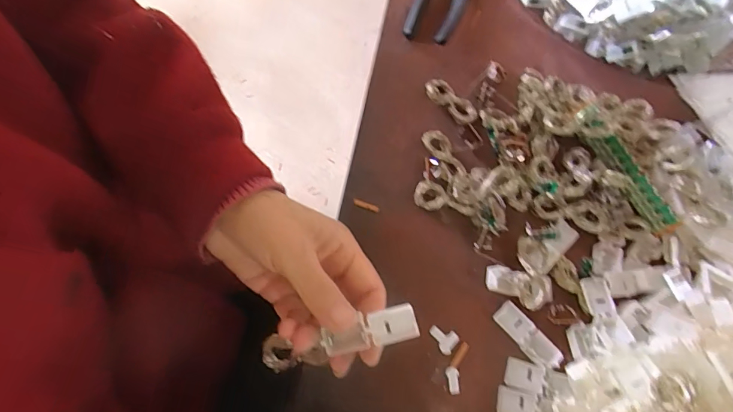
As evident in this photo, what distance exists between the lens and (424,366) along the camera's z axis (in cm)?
32.5

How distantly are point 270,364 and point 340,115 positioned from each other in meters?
1.000

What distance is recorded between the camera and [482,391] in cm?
32.4

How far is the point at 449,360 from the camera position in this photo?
0.328 metres

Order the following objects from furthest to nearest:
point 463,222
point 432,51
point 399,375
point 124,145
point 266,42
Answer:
point 266,42, point 432,51, point 463,222, point 399,375, point 124,145

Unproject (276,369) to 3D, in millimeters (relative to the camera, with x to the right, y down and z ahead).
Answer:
(-65, 117, 305)

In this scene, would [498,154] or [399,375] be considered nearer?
[399,375]

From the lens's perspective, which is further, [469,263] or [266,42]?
[266,42]

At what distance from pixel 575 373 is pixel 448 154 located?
19.5cm

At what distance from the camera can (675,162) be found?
14.49 inches

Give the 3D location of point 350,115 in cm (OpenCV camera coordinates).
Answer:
(-4.8, -26.2, 123.1)

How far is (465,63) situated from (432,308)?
0.237 metres

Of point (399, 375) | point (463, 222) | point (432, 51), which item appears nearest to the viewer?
point (399, 375)

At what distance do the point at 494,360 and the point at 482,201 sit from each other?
126 millimetres

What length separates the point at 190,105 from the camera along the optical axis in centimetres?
26.5

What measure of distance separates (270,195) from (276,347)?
0.113 metres

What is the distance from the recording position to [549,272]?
351mm

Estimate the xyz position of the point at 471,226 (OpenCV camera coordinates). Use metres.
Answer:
(0.088, 0.017, 0.357)

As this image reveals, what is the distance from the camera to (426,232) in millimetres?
360

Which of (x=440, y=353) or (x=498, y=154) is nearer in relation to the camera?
(x=440, y=353)

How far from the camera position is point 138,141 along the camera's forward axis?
0.262 m

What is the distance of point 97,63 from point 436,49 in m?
0.291

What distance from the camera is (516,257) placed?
1.153 ft
